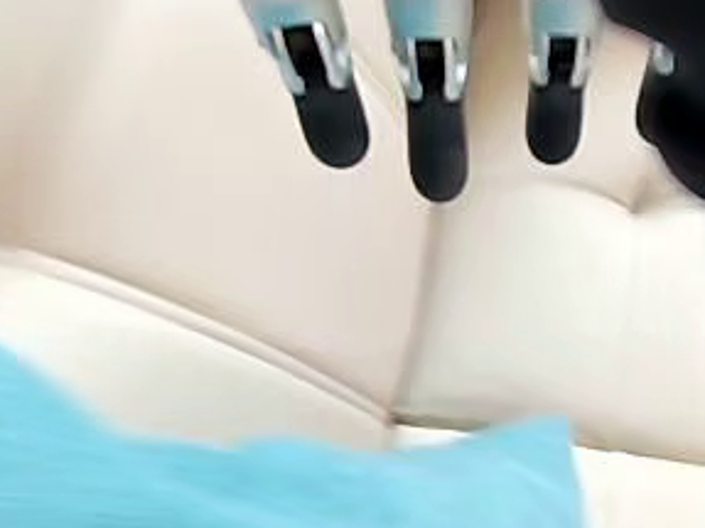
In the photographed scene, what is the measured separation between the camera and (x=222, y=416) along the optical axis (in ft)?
1.299

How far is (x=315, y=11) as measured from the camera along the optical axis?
0.137 meters

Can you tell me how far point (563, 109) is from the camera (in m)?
0.164

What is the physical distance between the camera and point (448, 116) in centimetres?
17.8

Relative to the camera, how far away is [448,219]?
0.659 metres
